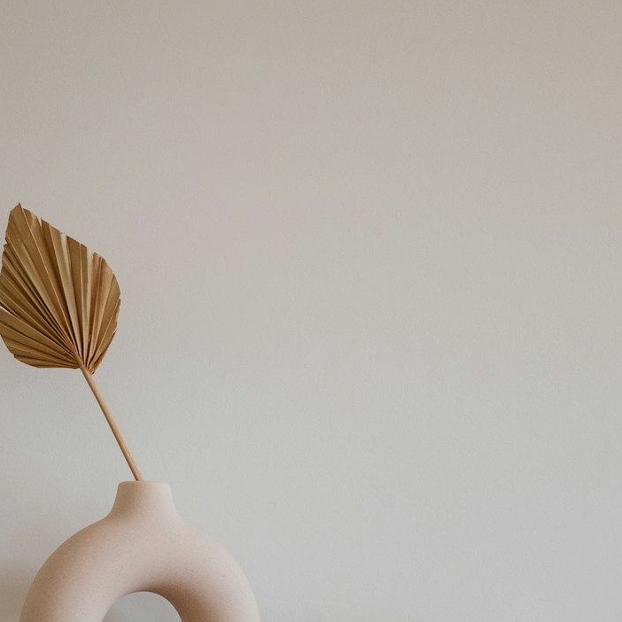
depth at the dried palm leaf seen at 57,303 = 130.0 cm.
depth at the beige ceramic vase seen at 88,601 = 125.0 cm.
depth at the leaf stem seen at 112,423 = 131.0 cm.
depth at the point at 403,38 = 145.7 cm.
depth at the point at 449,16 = 146.2 cm.
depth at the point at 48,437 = 138.8 cm.
